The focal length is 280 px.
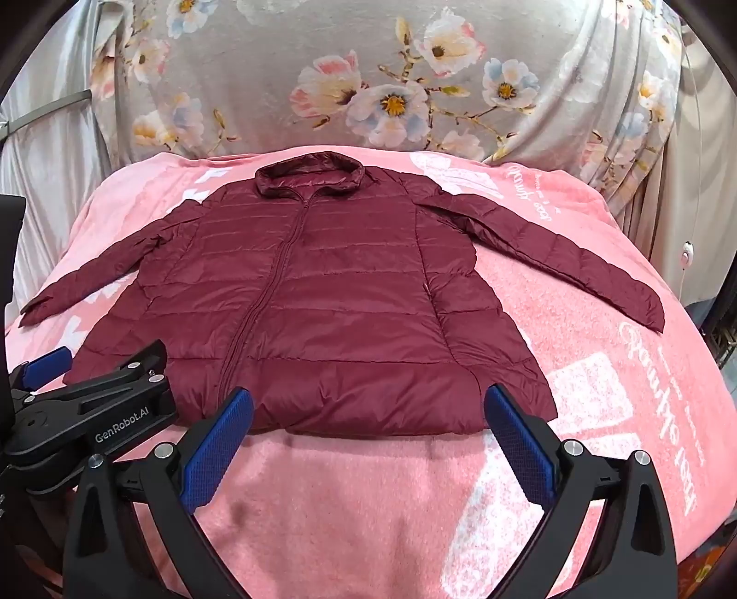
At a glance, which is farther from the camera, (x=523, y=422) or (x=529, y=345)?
(x=529, y=345)

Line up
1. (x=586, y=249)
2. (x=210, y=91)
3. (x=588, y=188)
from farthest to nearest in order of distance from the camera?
(x=588, y=188), (x=210, y=91), (x=586, y=249)

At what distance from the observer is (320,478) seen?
0.589ft

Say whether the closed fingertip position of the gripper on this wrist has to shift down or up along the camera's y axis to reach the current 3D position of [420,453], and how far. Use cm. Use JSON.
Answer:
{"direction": "down", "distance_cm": 7.3}

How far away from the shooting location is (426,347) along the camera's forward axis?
0.790 ft

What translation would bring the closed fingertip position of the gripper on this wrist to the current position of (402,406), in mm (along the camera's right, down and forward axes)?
(21, 30, 59)

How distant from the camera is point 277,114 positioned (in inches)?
23.31

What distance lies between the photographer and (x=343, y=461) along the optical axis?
0.624 feet

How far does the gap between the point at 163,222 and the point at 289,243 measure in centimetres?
32.3

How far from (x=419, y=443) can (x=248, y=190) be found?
1.843ft

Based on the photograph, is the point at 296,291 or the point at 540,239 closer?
the point at 296,291

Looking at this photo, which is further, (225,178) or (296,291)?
(225,178)

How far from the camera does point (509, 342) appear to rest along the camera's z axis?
24.9 cm

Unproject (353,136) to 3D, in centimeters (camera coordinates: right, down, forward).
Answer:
(-4.7, -47.4, 67.9)

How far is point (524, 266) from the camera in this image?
1.244 ft

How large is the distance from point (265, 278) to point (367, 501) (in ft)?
0.861

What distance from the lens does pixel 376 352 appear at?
0.752ft

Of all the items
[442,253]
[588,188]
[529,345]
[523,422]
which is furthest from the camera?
[588,188]

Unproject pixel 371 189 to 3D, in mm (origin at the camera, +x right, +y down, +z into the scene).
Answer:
(4, -228, 508)

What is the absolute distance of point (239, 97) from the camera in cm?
53.3

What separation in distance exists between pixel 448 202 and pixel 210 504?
52.2 cm

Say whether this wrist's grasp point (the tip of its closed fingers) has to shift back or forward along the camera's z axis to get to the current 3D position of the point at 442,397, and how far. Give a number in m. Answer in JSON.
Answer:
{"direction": "forward", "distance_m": 0.061}

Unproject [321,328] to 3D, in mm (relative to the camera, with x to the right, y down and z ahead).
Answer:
(-42, 16, 245)

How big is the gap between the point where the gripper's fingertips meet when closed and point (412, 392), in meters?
0.074

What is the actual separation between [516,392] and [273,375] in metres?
0.195

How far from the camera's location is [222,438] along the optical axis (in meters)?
0.078

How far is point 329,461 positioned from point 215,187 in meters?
0.672
